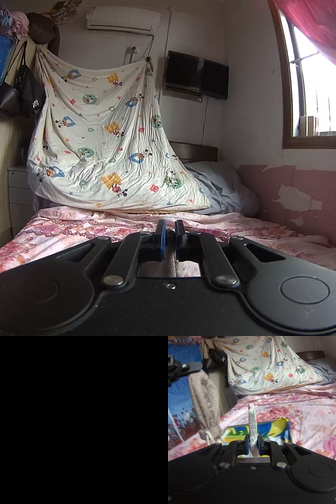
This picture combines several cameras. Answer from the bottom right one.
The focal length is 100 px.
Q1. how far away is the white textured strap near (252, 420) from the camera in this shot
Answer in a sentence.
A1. The camera is 13.4 cm from the white textured strap near (252, 420).

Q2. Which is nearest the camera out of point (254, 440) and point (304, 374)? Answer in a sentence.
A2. Point (254, 440) is closer to the camera.

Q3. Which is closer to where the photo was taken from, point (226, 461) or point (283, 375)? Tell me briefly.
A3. Point (226, 461), by the look of it.

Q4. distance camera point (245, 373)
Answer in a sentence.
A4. Its depth is about 130.9 cm.

